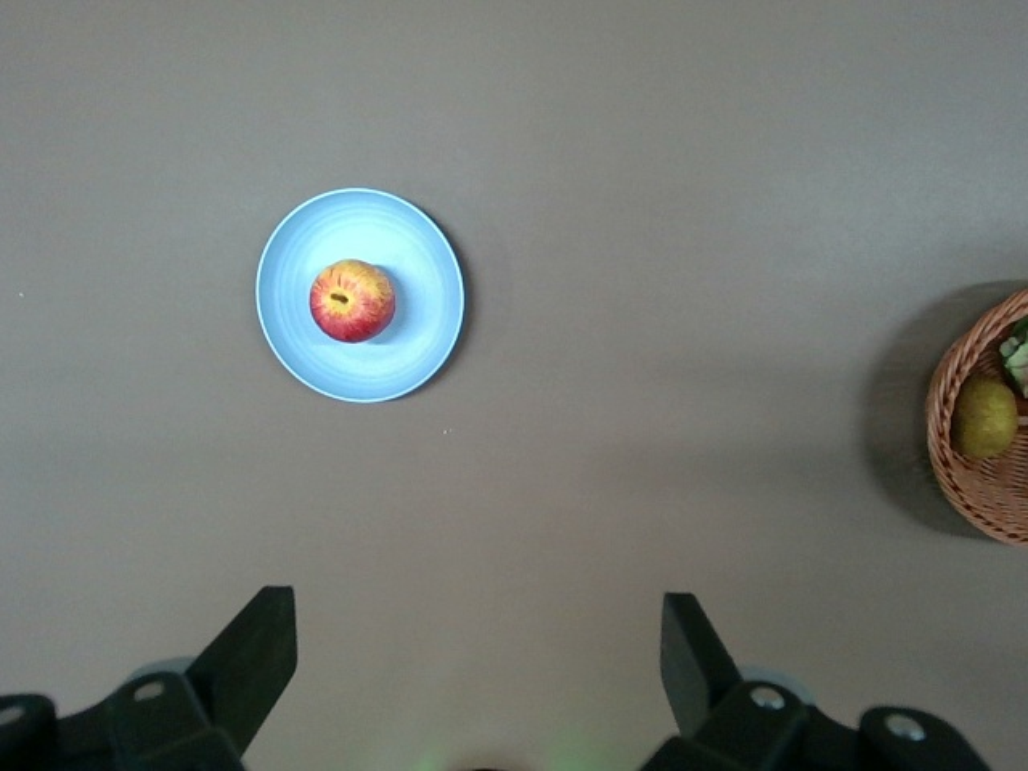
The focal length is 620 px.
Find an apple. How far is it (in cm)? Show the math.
Location: (350, 293)
Opposite edges: (310, 300), (394, 300)
Span in the image = 394 − 310 = 84 px
Real span ≈ 7.3 cm
Depth = focal length × real span ÷ span in the image = 620 × 7.3 ÷ 84 = 53.9 cm
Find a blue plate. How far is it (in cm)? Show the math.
Location: (373, 225)
Opposite edges: (359, 188), (359, 400)
Span in the image = 400 − 188 = 212 px
Real span ≈ 19.8 cm
Depth = focal length × real span ÷ span in the image = 620 × 19.8 ÷ 212 = 57.9 cm
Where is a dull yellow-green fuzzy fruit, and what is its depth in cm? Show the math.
Location: (987, 405)
Opposite edges: (984, 376), (984, 458)
Span in the image = 458 − 376 = 82 px
Real span ≈ 7.0 cm
Depth = focal length × real span ÷ span in the image = 620 × 7.0 ÷ 82 = 52.9 cm
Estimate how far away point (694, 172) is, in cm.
56.7
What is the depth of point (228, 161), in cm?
59.0
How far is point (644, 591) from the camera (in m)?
0.64
